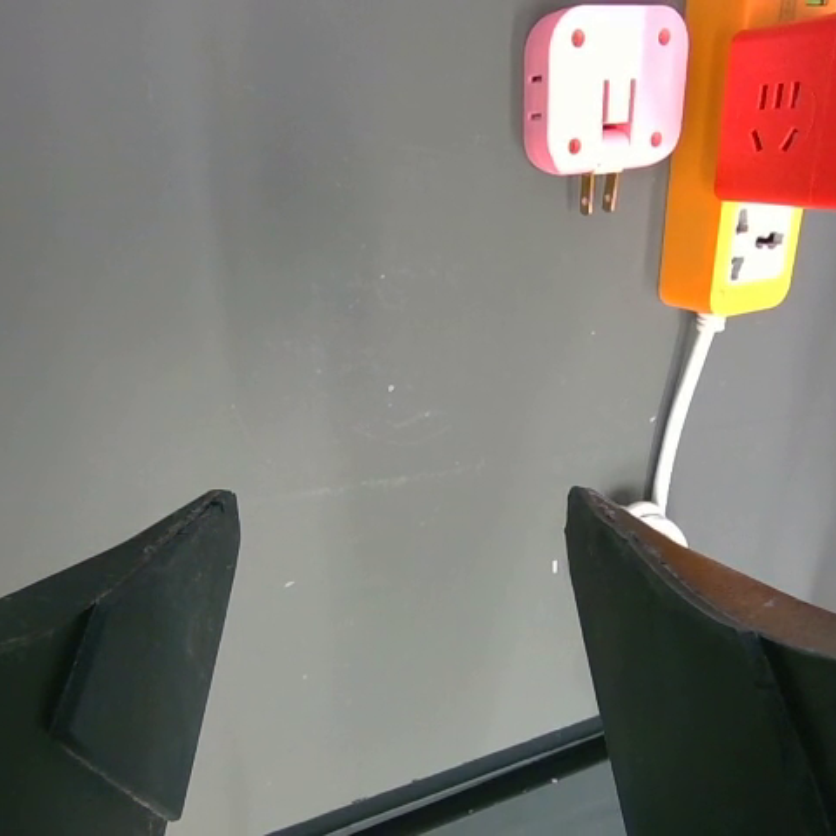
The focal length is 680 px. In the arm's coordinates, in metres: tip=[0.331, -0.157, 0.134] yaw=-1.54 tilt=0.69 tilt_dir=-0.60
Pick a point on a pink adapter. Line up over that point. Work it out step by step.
Pink adapter: at (605, 65)
Spot straight below the gripper: (264, 379)
Gap right in the picture ≈ 0.128 m
Gap up in the picture ≈ 0.108 m
Picture right, in the arm's axes = (cos(yaw), sin(yaw)) = (cos(-1.54), sin(-1.54)) = (0.031, -1.000)
Picture up, in the arm's axes = (-sin(yaw), cos(yaw)) = (1.000, 0.031)
Move = gap right × picture right + gap up × picture up = 0.128 × (0.031, -1.000) + 0.108 × (1.000, 0.031) = (0.112, -0.125) m
Target = tip + move = (0.331, -0.157) + (0.112, -0.125) = (0.443, -0.282) m
Length of the move = √(0.112² + (-0.125)²) = 0.168 m
Lined up already (within 0.02 m)? 0.168 ≥ 0.02, so no
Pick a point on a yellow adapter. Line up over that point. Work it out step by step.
Yellow adapter: at (728, 253)
Spot straight below the gripper: (264, 379)
Gap right in the picture ≈ 0.192 m
Gap up in the picture ≈ 0.038 m
Picture right, in the arm's axes = (cos(yaw), sin(yaw)) = (cos(-1.54), sin(-1.54)) = (0.031, -1.000)
Picture up, in the arm's axes = (-sin(yaw), cos(yaw)) = (1.000, 0.031)
Move = gap right × picture right + gap up × picture up = 0.192 × (0.031, -1.000) + 0.038 × (1.000, 0.031) = (0.044, -0.191) m
Target = tip + move = (0.331, -0.157) + (0.044, -0.191) = (0.375, -0.348) m
Length of the move = √(0.044² + (-0.191)²) = 0.196 m
Lined up already (within 0.02 m)? 0.196 ≥ 0.02, so no
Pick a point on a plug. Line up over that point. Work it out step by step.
Plug: at (833, 100)
Spot straight below the gripper: (264, 379)
Gap right in the picture ≈ 0.170 m
Gap up in the picture ≈ 0.091 m
Picture right, in the arm's axes = (cos(yaw), sin(yaw)) = (cos(-1.54), sin(-1.54)) = (0.031, -1.000)
Picture up, in the arm's axes = (-sin(yaw), cos(yaw)) = (1.000, 0.031)
Move = gap right × picture right + gap up × picture up = 0.170 × (0.031, -1.000) + 0.091 × (1.000, 0.031) = (0.096, -0.167) m
Target = tip + move = (0.331, -0.157) + (0.096, -0.167) = (0.427, -0.324) m
Length of the move = √(0.096² + (-0.167)²) = 0.193 m
Lined up already (within 0.02 m)? 0.193 ≥ 0.02, so no
